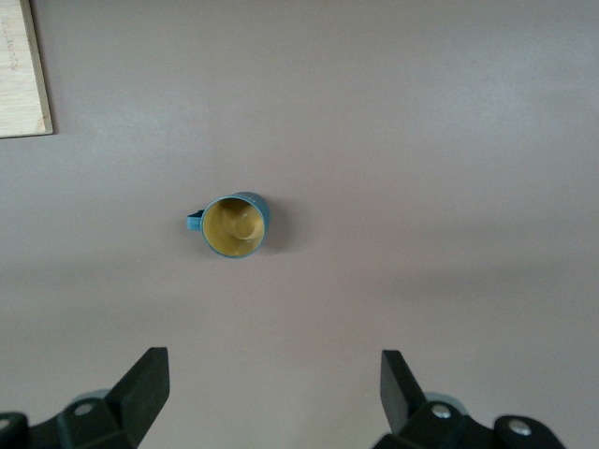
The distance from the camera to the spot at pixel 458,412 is 4 in.
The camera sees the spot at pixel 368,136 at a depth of 21 in.
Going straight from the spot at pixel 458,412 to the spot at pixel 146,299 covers 22 in.
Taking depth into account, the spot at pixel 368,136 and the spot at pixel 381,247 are 7 in apart.
